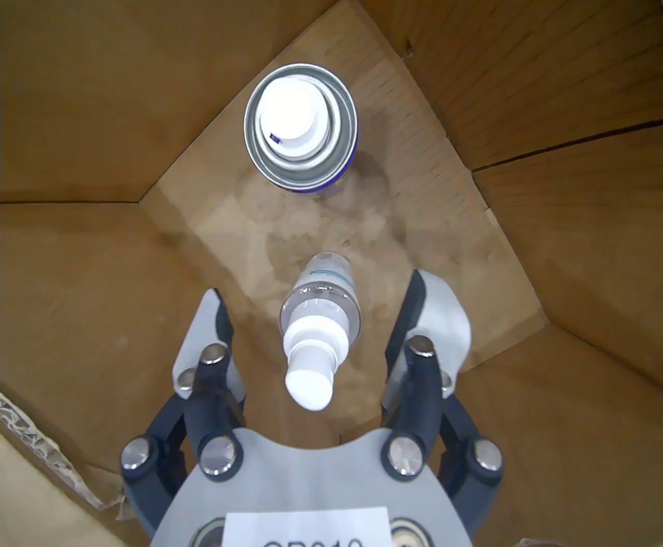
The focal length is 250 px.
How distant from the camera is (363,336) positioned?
0.22m

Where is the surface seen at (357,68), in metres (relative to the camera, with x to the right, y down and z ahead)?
(0.023, -0.143, 0.166)

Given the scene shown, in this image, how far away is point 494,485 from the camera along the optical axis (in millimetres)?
63

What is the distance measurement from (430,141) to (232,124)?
0.14 m

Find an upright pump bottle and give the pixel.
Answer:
(318, 331)

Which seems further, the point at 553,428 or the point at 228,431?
the point at 553,428

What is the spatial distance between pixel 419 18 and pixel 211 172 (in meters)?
0.17

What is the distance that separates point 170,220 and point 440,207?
211mm

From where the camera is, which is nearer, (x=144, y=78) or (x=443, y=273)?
(x=144, y=78)

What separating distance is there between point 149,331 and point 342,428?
0.641ft

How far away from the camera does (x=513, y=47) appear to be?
0.09m

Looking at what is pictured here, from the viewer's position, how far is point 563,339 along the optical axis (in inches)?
7.13

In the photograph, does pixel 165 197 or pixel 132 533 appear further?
pixel 165 197

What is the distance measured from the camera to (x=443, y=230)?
0.621 feet

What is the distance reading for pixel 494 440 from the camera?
157mm

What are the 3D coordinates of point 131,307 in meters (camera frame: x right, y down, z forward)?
(-0.108, 0.019, 0.140)

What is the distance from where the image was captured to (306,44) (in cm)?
16.2

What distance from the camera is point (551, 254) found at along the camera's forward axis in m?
0.14
